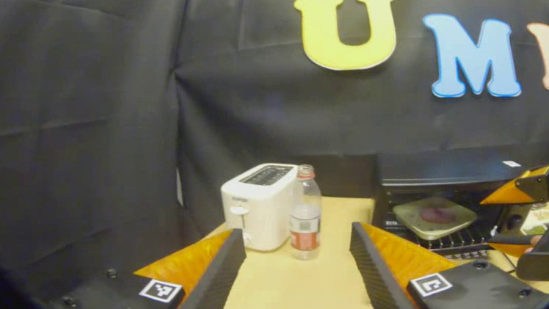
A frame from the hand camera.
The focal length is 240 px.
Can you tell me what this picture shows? A white toaster and a clear bottle with a red cap stand in front of a black backdrop decorated with colourful letters, with black and orange gripper fingers in the foreground.
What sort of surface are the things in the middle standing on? A light tan tabletop
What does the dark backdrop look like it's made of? It seems to be made of black fabric, with visible folds and wrinkles.
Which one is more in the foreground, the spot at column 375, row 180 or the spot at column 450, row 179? spot at column 450, row 179
